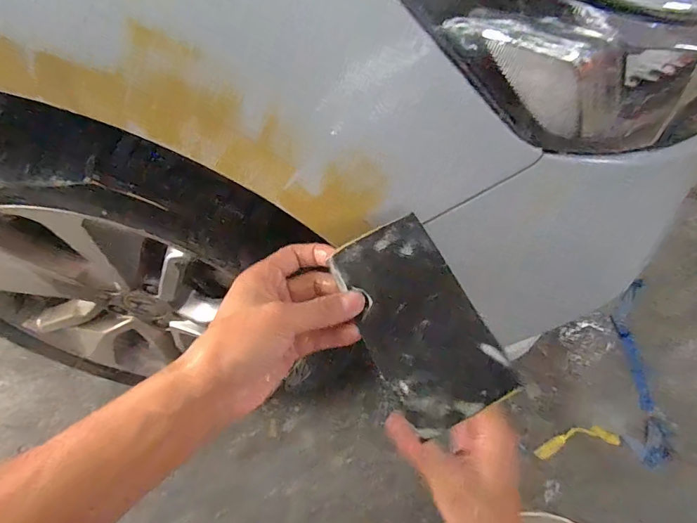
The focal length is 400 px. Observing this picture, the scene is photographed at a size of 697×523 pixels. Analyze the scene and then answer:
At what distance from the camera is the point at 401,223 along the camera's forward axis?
292 millimetres

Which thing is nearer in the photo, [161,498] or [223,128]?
[223,128]

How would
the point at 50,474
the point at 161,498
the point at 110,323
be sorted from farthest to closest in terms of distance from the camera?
1. the point at 161,498
2. the point at 110,323
3. the point at 50,474

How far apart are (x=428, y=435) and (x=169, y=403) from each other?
150 mm

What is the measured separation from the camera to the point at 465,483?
27.2 cm

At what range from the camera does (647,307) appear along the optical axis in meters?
1.09

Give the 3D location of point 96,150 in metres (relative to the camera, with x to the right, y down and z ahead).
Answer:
(-0.204, -0.090, 0.323)

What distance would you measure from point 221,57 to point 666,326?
1.23m

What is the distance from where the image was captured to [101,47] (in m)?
0.23

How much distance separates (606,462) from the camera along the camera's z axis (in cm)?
81.1

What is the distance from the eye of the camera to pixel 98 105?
25.3 cm

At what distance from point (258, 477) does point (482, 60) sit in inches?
30.23

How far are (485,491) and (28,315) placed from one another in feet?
2.29

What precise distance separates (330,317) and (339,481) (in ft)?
1.98

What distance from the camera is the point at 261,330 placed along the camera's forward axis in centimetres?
23.7

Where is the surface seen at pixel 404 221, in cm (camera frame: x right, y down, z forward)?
(4.1, -3.0, 29.2)

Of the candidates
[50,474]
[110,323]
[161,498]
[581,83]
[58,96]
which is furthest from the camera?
[161,498]

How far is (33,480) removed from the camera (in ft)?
0.70

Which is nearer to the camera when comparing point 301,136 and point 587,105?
point 301,136

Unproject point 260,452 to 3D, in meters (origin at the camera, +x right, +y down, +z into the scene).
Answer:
(-0.170, 0.367, 0.766)

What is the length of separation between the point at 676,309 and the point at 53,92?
1323 millimetres

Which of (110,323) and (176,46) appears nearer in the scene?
(176,46)

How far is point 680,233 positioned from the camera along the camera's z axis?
1.12 m
